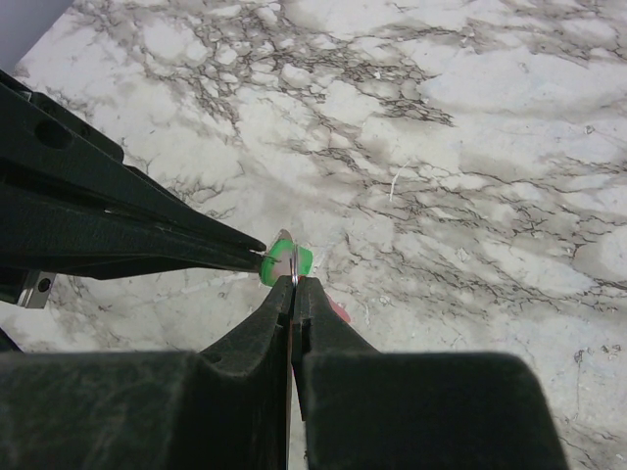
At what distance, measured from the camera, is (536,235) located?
28.5 cm

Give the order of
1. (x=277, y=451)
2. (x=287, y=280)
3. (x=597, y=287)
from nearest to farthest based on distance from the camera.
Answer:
(x=277, y=451) < (x=287, y=280) < (x=597, y=287)

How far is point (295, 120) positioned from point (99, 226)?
0.911 feet

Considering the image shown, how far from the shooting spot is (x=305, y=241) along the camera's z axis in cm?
32.5

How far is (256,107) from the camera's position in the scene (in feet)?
1.28

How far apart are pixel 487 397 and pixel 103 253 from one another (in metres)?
0.12

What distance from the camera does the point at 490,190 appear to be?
304mm

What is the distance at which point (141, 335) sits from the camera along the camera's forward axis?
1.081ft

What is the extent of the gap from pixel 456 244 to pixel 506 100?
13.9cm

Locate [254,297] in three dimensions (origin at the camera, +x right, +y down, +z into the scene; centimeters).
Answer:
(-5.0, 5.0, 31.9)

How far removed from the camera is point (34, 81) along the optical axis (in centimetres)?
48.7

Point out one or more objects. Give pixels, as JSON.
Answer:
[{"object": "green key", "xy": [303, 260]}]

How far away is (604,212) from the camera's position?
10.99 inches

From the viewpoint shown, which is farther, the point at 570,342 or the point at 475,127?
the point at 475,127

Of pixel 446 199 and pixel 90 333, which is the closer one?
pixel 446 199

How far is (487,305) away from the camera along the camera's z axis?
27.6cm

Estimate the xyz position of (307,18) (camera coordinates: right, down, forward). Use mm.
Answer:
(-9, -238, 416)

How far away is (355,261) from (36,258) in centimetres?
21.9
